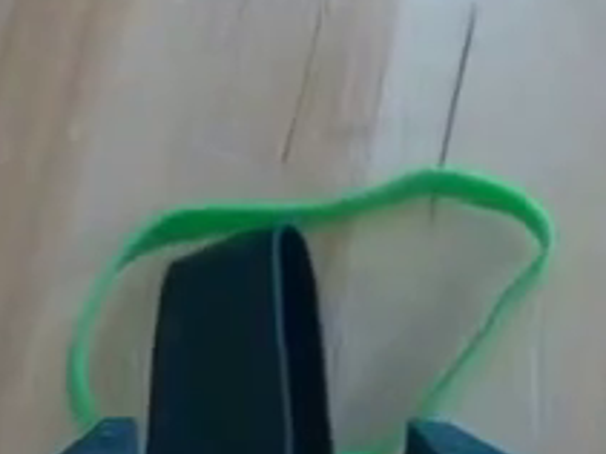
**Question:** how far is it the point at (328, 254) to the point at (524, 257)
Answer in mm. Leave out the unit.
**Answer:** 28

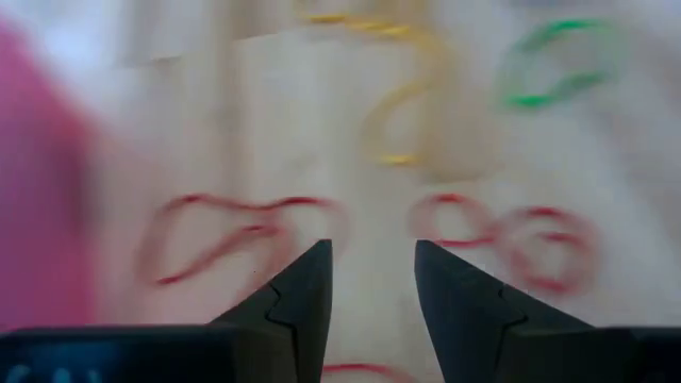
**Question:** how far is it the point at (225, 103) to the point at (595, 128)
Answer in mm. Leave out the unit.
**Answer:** 206

